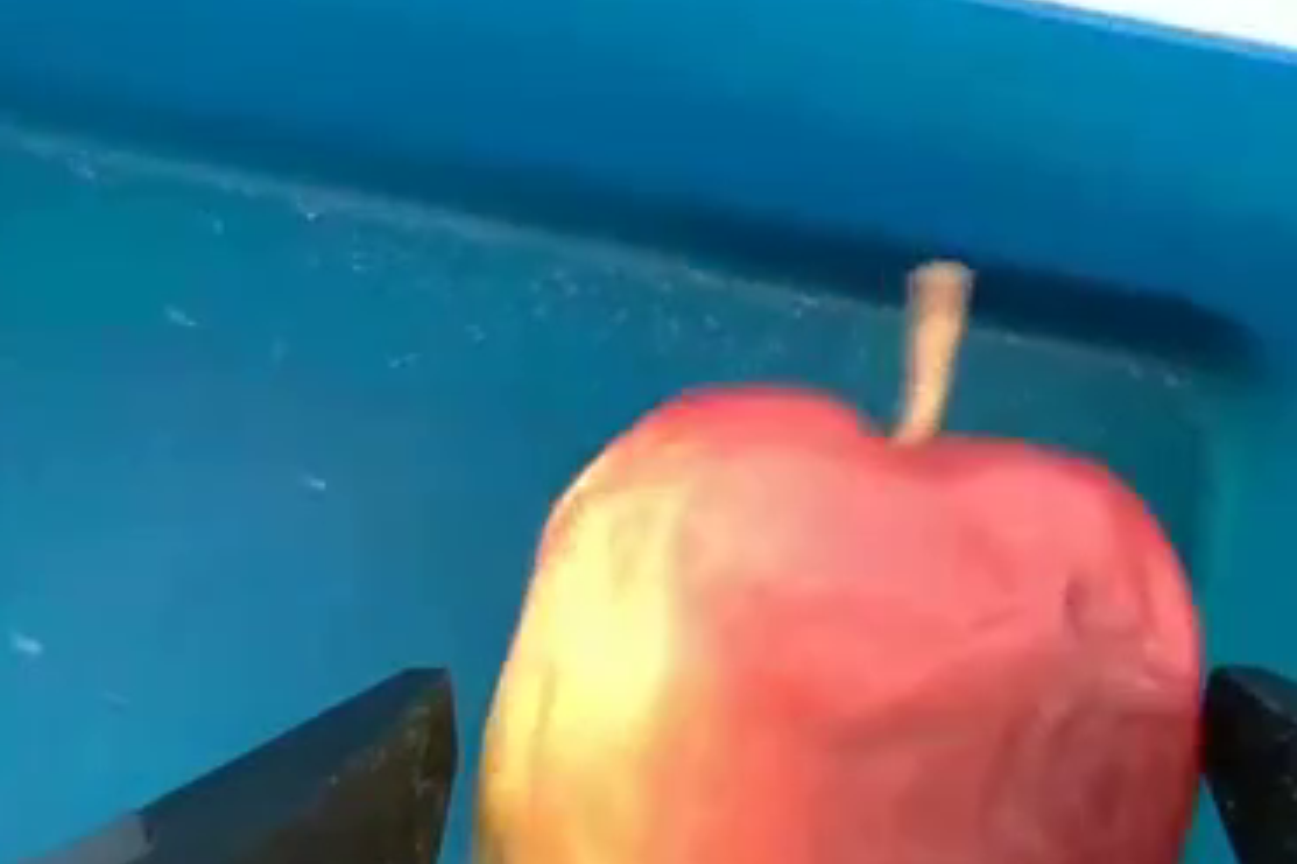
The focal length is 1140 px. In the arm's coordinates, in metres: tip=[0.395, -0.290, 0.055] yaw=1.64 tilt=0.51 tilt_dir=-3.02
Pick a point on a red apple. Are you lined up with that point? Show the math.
Red apple: pixel (833, 753)
Spot straight below the gripper: (846, 706)
Gap right in the picture ~ -0.002 m
Gap up in the picture ~ -0.003 m
Picture right, in the arm's axes = (cos(yaw), sin(yaw)) = (cos(1.64), sin(1.64)) = (-0.069, 0.998)
Picture up, in the arm's axes = (-sin(yaw), cos(yaw)) = (-0.998, -0.069)
Move = gap right * picture right + gap up * picture up = -0.002 * (-0.069, 0.998) + (-0.003) * (-0.998, -0.069) = (0.003, -0.002) m
New position = tip + move = (0.395, -0.290) + (0.003, -0.002) = (0.398, -0.292) m
Length of the move = sqrt(0.003**2 + (-0.002)**2) = 0.004 m
Lined up (within 0.02 m)? 0.004 < 0.02, so yes
